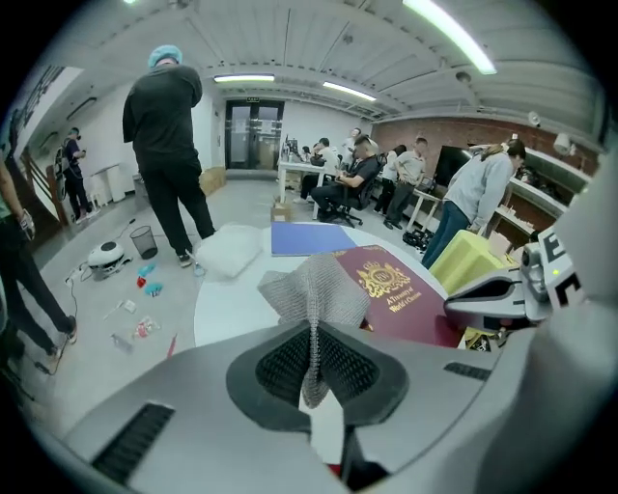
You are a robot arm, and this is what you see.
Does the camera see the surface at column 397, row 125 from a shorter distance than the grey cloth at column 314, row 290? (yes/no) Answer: no
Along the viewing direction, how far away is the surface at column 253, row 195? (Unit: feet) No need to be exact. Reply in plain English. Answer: Close to 9 feet.
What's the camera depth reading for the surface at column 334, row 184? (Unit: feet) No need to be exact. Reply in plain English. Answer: The camera is 6 feet from the surface at column 334, row 184.
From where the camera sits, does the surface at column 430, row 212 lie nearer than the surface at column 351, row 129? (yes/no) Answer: yes
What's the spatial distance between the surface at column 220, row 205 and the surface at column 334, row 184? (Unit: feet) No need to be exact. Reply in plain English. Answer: About 6 feet.
